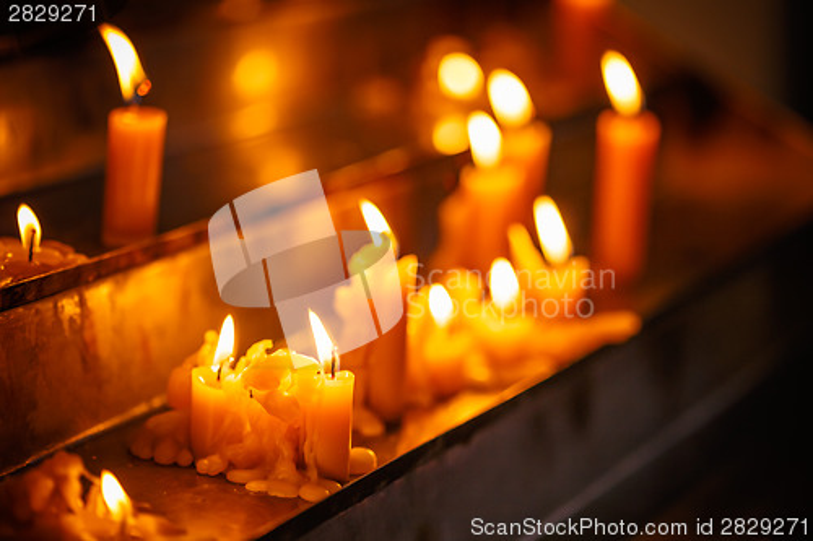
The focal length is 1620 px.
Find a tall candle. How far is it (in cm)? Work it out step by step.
Location: (623, 173)
Endpoints: (621, 281), (625, 59)
Size in pixels = sqrt((625 - 621)**2 + (281 - 59)**2) = 222 px
Real size ~ 7.3 cm
Depth = focal length * real size / size in pixels = 1620 * 7.3 / 222 = 53.3 cm
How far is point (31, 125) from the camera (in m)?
0.469
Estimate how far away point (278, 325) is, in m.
0.450
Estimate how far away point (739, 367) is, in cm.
52.0
